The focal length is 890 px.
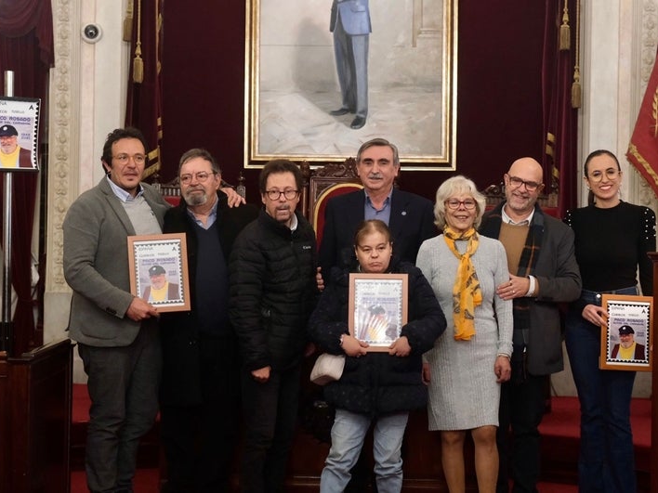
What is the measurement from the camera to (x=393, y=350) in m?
3.49

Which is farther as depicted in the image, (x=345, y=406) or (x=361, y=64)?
(x=361, y=64)

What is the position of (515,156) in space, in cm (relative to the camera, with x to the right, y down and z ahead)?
(144, -70, 684)

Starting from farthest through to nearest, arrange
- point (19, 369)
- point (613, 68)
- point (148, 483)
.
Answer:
point (613, 68) → point (148, 483) → point (19, 369)

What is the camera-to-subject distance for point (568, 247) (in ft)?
12.8

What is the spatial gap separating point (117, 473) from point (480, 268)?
68.7 inches

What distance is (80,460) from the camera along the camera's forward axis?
15.9 feet

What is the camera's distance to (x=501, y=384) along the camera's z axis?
3.84m

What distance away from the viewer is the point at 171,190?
630cm

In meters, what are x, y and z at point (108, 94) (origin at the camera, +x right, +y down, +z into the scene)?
(-1.62, -1.12, 6.47)

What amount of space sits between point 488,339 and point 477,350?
7 cm

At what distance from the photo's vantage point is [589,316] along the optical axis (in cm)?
383

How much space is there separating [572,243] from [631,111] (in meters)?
2.75

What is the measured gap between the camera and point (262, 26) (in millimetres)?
6872

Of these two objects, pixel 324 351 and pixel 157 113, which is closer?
pixel 324 351

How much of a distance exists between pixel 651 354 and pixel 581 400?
0.39 metres

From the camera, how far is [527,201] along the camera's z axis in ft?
12.7

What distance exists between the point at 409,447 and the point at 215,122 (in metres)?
3.59

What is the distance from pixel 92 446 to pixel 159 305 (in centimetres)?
64

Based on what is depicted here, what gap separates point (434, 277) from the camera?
3712 mm

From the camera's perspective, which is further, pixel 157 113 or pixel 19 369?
pixel 157 113

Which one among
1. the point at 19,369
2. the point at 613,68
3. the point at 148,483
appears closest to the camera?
the point at 19,369

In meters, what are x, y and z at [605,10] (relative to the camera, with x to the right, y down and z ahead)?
(1.96, -1.68, 6.30)
